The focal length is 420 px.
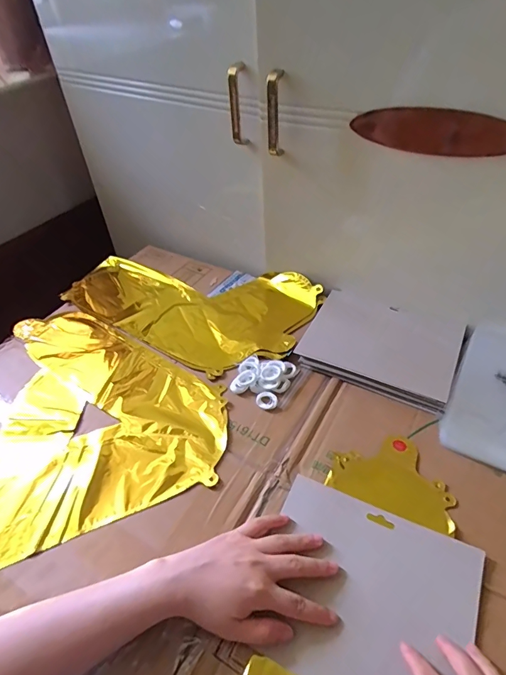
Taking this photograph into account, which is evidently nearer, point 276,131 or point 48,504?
point 48,504

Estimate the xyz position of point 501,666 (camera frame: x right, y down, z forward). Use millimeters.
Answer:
(201, 266, 336)

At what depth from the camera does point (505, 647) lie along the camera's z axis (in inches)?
13.59

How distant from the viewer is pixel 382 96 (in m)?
0.570

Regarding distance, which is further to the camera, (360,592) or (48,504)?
(48,504)

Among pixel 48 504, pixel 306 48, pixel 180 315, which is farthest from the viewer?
pixel 180 315

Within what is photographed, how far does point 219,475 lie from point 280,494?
0.072 m

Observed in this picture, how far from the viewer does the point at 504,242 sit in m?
0.617

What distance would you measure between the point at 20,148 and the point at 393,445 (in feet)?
3.089

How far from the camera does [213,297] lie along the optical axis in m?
0.713

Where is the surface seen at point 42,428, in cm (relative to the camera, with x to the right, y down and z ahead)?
(-26.4, 11.5, 52.1)

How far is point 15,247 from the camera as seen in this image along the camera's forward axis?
898mm

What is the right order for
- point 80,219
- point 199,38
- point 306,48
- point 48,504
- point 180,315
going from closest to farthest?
1. point 48,504
2. point 306,48
3. point 180,315
4. point 80,219
5. point 199,38

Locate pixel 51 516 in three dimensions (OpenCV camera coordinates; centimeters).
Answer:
(-22.0, 19.5, 45.3)

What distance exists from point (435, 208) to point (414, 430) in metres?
0.342

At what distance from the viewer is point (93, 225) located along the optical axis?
0.941m

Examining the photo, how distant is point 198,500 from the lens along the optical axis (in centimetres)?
45.4

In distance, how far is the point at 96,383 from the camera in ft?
1.874

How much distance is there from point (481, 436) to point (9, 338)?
688mm

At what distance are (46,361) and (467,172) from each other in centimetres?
67.5

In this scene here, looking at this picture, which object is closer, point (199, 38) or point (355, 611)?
point (355, 611)

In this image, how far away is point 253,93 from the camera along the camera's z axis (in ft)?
1.849

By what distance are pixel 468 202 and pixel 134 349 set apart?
545 mm
